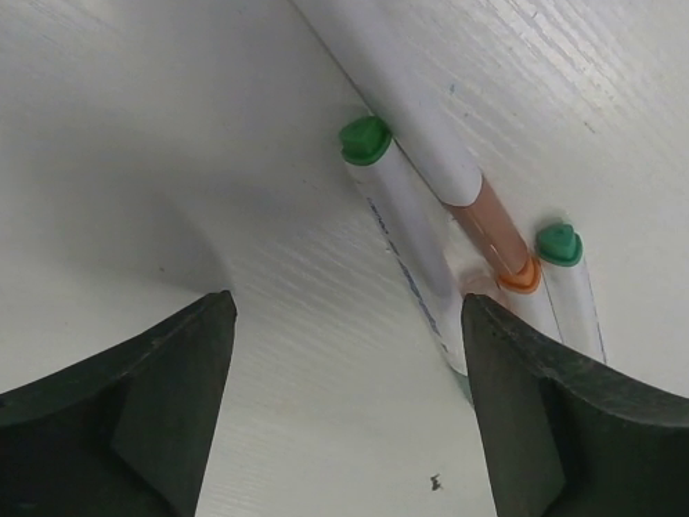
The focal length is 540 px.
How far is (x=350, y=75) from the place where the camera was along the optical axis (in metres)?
0.12

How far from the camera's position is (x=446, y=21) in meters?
0.12

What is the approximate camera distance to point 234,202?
0.14 m

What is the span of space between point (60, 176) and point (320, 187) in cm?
6.2

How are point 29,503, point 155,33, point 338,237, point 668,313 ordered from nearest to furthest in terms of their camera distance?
1. point 29,503
2. point 155,33
3. point 338,237
4. point 668,313

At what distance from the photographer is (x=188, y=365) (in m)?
0.12

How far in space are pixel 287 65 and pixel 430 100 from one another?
35mm

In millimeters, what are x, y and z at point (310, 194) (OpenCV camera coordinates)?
(-9, -17, 140)

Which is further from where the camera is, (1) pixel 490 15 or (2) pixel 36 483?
(1) pixel 490 15

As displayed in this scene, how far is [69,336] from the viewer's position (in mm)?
159

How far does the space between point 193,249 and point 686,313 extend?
0.546 feet

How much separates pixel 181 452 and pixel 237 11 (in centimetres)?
9.1

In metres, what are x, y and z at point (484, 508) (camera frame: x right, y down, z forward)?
(0.065, 0.115, 0.248)

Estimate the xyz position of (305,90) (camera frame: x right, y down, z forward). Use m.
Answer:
(-0.009, -0.038, 0.123)

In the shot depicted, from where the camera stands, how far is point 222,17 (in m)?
0.11

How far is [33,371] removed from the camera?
0.542 feet

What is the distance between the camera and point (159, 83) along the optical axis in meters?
0.12

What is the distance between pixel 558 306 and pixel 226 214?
10.1 centimetres

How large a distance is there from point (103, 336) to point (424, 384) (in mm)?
105

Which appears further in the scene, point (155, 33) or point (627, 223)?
point (627, 223)

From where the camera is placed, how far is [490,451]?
0.12 m

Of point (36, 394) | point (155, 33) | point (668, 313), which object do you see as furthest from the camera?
point (668, 313)

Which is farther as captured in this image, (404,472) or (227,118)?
(404,472)
